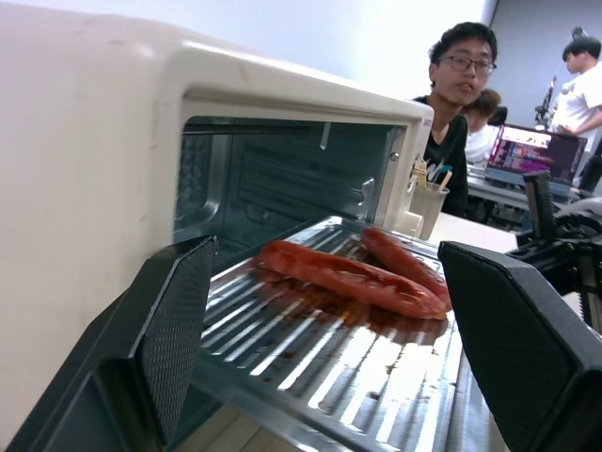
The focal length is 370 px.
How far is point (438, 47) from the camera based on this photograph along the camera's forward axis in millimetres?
975

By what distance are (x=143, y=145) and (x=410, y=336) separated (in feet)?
0.604

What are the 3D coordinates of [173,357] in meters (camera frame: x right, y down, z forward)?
(-0.024, 0.025, 0.071)

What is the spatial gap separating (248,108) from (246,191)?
316 millimetres

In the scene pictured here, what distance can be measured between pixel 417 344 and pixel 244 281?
0.114m

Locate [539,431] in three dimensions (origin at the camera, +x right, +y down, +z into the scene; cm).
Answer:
(4.2, 3.6, 6.5)

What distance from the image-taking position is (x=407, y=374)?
0.618 feet

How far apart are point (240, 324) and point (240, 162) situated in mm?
268

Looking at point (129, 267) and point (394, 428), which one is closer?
point (129, 267)

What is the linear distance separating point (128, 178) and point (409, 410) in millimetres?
151

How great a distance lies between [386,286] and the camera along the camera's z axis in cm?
24.0

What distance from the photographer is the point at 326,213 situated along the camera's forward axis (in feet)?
1.345

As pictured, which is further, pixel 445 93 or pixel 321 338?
pixel 445 93

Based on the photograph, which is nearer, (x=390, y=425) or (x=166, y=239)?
(x=166, y=239)

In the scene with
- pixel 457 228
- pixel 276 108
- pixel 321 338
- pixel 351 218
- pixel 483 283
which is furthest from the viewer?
pixel 457 228

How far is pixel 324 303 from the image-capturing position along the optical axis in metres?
0.235

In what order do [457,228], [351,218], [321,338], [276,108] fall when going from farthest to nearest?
1. [457,228]
2. [351,218]
3. [321,338]
4. [276,108]

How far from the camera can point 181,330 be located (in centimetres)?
7.6

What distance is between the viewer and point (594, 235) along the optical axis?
22.1 cm

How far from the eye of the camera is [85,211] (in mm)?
105

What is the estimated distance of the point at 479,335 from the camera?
0.270ft

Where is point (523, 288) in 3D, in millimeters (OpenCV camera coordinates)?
(43, 12, 71)

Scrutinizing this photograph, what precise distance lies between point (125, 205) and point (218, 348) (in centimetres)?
10.6
